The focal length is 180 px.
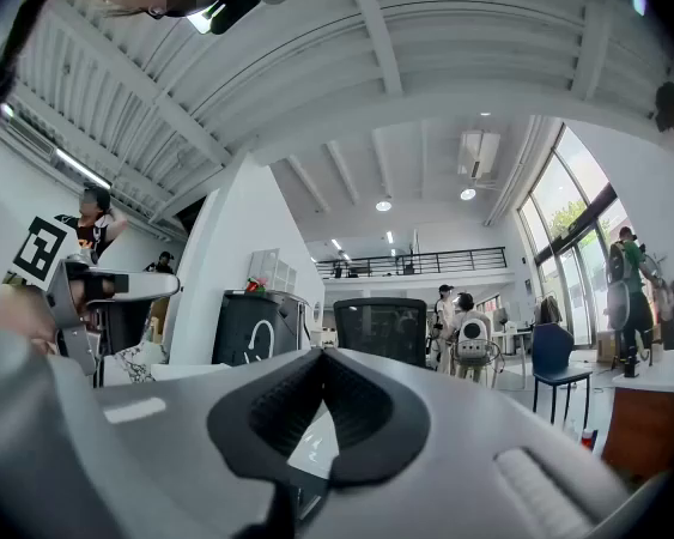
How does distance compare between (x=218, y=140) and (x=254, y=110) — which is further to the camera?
(x=218, y=140)

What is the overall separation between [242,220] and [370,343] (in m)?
1.43

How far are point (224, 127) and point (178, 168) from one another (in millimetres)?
1069

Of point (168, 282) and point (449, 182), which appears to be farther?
point (449, 182)

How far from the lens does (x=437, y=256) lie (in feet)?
18.15

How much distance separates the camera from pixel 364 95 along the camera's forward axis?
1.09 metres

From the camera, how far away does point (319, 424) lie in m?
0.56

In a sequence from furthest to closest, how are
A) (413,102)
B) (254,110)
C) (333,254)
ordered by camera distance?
(333,254), (254,110), (413,102)

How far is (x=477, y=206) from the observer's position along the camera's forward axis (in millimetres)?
5006

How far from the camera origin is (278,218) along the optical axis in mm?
3073

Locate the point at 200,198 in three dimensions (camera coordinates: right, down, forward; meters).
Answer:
(-1.929, -1.003, 2.051)

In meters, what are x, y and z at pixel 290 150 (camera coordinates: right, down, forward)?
(-0.425, -1.114, 1.457)

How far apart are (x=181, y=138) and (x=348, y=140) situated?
3840 millimetres

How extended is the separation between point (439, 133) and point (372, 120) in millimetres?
3654

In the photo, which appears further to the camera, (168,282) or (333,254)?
(333,254)

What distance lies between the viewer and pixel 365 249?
6.83 meters

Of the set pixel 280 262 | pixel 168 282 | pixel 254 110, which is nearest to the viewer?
pixel 168 282

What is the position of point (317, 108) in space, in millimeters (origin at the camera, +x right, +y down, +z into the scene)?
(-143, -1387, 1226)

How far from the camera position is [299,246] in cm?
375.6

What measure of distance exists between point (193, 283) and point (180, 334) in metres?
0.37

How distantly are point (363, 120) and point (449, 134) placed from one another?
3802 mm

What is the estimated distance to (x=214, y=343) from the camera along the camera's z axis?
3.856 feet

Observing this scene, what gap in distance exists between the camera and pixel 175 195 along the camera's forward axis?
6.713ft
